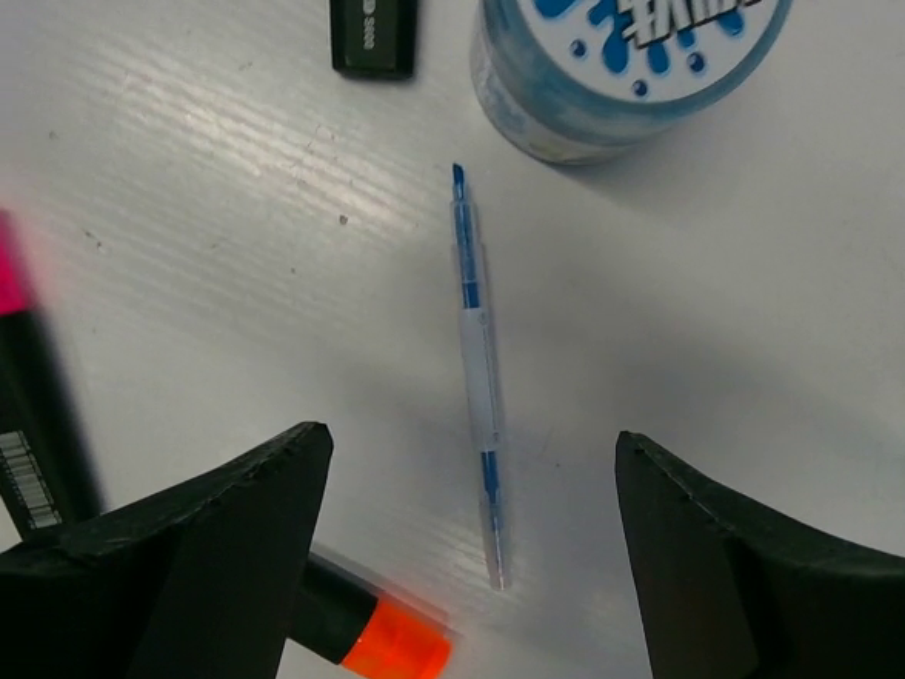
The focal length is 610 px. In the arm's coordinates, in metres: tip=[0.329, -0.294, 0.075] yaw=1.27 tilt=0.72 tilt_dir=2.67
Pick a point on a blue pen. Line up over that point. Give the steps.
Blue pen: at (477, 327)
Going straight down, the gripper lands at: (449, 393)
Offset right in the image ≈ 0.009 m
Offset up in the image ≈ 0.023 m
Image right, in the arm's axes = (cos(yaw), sin(yaw)) = (cos(1.27), sin(1.27)) = (0.296, 0.955)
Image up, in the arm's axes = (-sin(yaw), cos(yaw)) = (-0.955, 0.296)
Move = offset right · image right + offset up · image up = 0.009 · (0.296, 0.955) + 0.023 · (-0.955, 0.296) = (-0.019, 0.015) m
Target = tip + move = (0.329, -0.294) + (-0.019, 0.015) = (0.310, -0.279) m
Distance to move = √((-0.019)² + 0.015²) = 0.024 m
Already lined up (within 0.02 m)? 0.024 ≥ 0.02, so no
